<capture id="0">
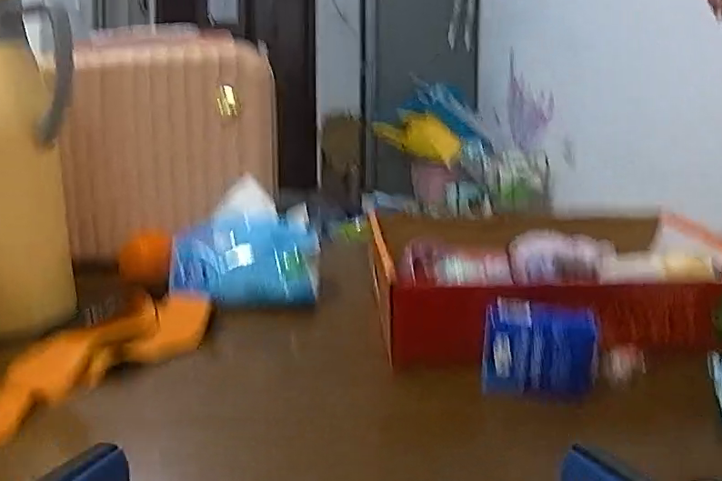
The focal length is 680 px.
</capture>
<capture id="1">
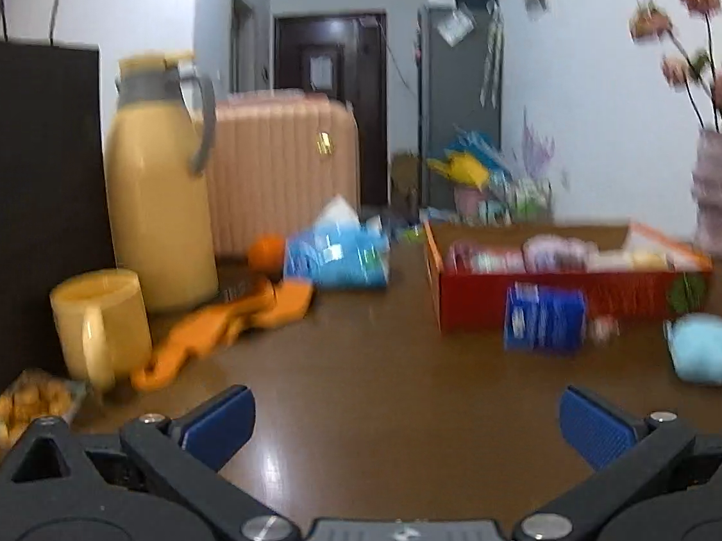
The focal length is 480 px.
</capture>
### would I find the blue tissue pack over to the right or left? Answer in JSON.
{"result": "right"}

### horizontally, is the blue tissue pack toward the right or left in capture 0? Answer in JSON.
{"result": "right"}

